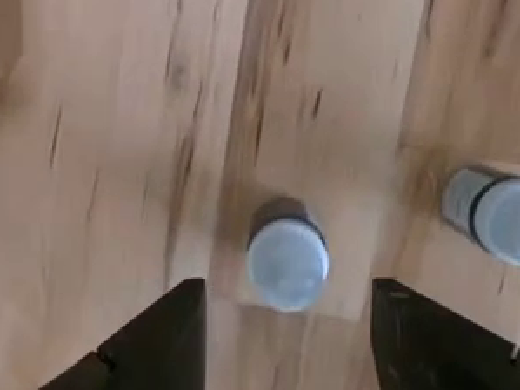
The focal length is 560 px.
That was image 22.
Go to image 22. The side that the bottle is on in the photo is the right.
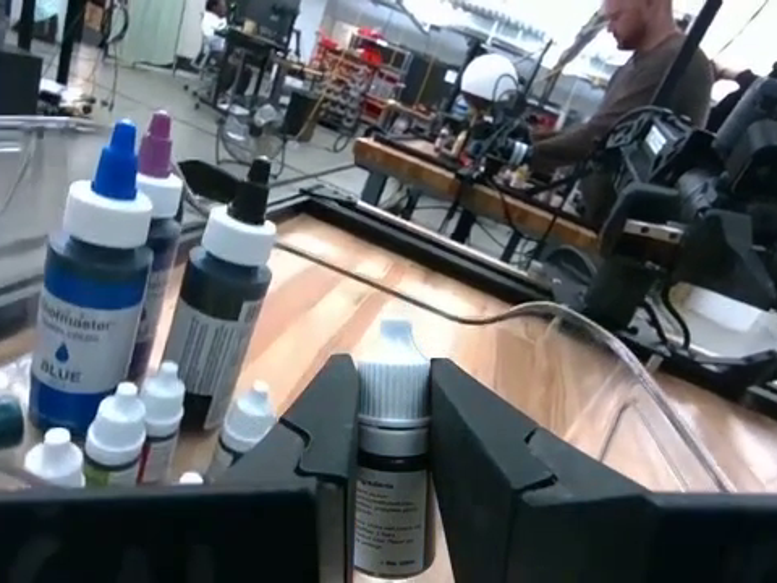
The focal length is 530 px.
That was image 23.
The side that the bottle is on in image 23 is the left.
